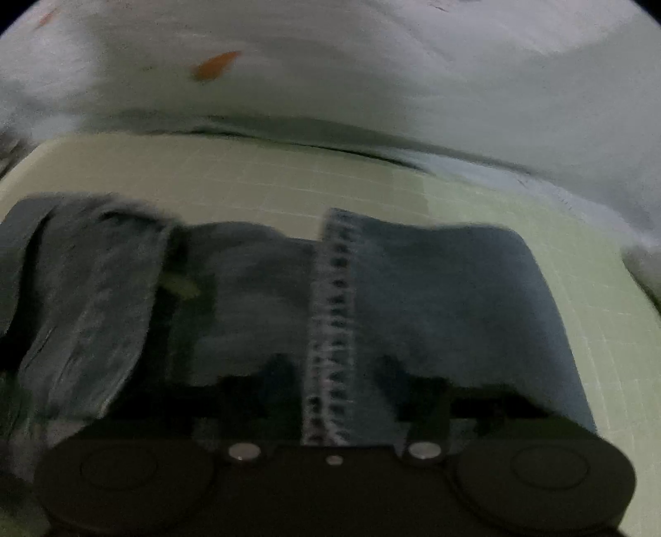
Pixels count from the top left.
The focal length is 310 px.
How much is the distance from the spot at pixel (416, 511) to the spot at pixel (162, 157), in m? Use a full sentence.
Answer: The real-world distance between the spot at pixel (416, 511) and the spot at pixel (162, 157) is approximately 0.423 meters.
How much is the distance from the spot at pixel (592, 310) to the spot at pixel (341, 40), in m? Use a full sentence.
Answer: The real-world distance between the spot at pixel (592, 310) and the spot at pixel (341, 40) is approximately 0.417 meters.
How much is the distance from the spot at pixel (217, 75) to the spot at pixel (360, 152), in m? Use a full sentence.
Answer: The real-world distance between the spot at pixel (217, 75) and the spot at pixel (360, 152) is approximately 0.231 meters.
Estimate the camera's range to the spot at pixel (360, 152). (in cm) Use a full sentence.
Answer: From the lens, the spot at pixel (360, 152) is about 39.6 centimeters away.
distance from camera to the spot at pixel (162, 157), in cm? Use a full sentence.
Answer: The spot at pixel (162, 157) sits 32.6 centimeters from the camera.
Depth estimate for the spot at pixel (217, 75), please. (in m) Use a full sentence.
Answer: From where the picture was taken, the spot at pixel (217, 75) is about 0.324 meters away.
